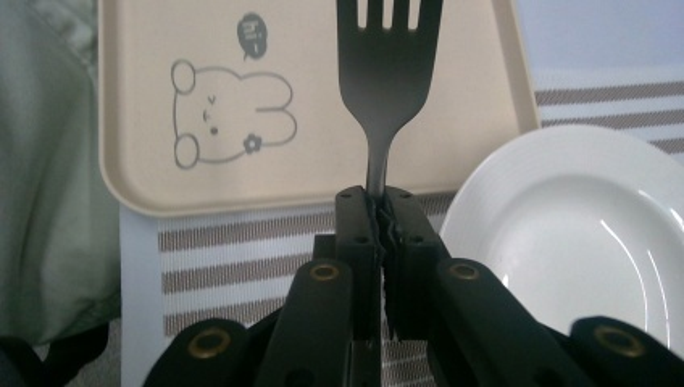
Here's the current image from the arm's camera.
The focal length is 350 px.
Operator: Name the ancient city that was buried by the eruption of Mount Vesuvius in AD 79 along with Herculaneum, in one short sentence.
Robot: The city was Pompeii.
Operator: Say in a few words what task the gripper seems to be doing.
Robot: Moving a piece of cutlery while setting a table
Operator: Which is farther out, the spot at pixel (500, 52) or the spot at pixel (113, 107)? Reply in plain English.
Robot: Comparing the spot at pixel (113, 107) and the spot at pixel (500, 52), the more distant object is the spot at pixel (500, 52).
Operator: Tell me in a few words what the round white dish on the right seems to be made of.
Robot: Glazed ceramic or porcelain
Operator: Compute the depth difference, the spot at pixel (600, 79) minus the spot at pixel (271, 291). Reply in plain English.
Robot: Taking the spot at pixel (271, 291) as the reference, the spot at pixel (600, 79) is farther away by 6.7 centimeters.
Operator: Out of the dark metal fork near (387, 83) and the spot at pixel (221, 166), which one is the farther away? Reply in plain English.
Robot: Checking the dark metal fork near (387, 83) against the spot at pixel (221, 166), the farther from the camera turns out to be the spot at pixel (221, 166).
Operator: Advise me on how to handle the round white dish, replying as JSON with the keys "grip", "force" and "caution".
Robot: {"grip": "hold it by the rim", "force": "gentle but firm", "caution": "it looks smooth and breakable, so avoid dropping or knocking it"}
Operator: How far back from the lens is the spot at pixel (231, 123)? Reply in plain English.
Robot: From where the picture was taken, the spot at pixel (231, 123) is about 21.2 centimeters away.
